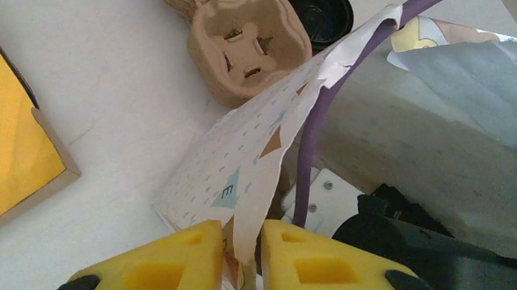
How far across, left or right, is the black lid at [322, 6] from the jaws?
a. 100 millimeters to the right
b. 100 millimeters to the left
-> a.
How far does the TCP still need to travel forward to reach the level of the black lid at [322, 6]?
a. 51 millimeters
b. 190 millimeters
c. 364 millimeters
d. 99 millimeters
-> c.
